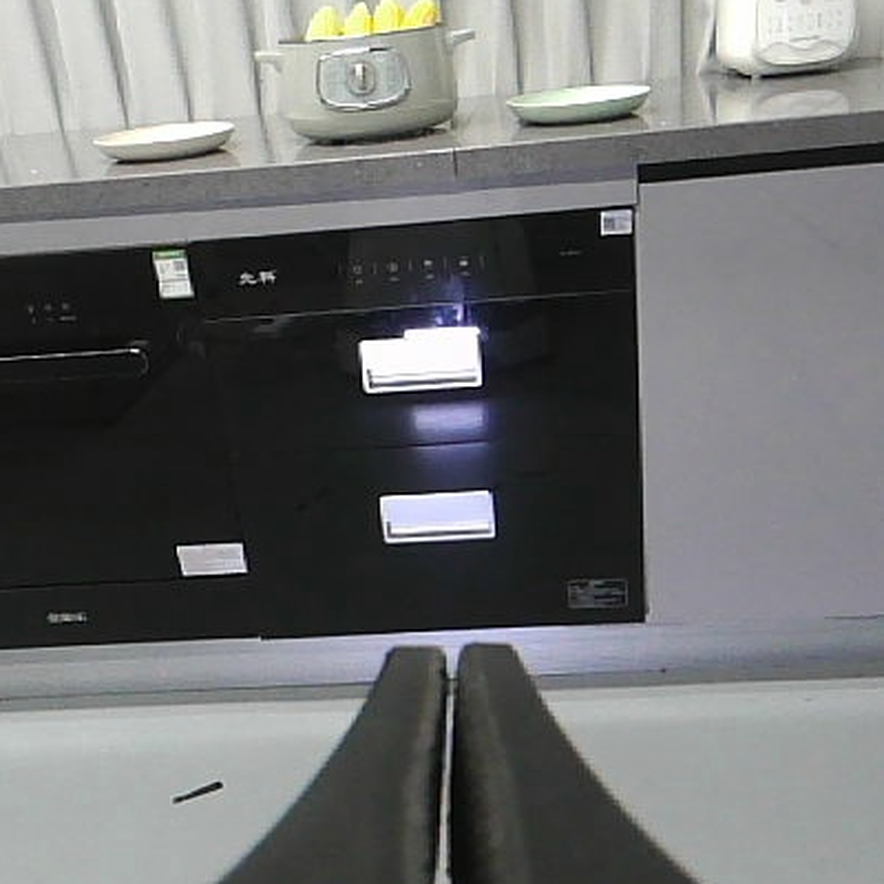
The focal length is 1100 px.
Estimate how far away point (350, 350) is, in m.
1.477
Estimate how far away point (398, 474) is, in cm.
155.0
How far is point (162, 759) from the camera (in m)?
1.598
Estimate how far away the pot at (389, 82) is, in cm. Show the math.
Actual size ≈ 23.5 cm
Opposite edges: (281, 94), (455, 76)
Size in pixels = √((455 − 281)² + (94 − 76)²) = 175 px
Distance = focal length × actual size ÷ size in pixels = 1100 × 23.5 ÷ 175 = 147.7 cm
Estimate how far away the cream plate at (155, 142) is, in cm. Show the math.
Actual size ≈ 17.3 cm
Opposite edges: (100, 148), (230, 135)
Size in pixels = √((230 − 100)² + (148 − 135)²) = 131 px
Distance = focal length × actual size ÷ size in pixels = 1100 × 17.3 ÷ 131 = 145.3 cm
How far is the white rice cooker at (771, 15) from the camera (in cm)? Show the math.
Actual size ≈ 21.0 cm
Opposite edges: (717, 15), (856, 15)
Size in pixels = 856 − 717 = 139 px
Distance = focal length × actual size ÷ size in pixels = 1100 × 21.0 ÷ 139 = 166.2 cm
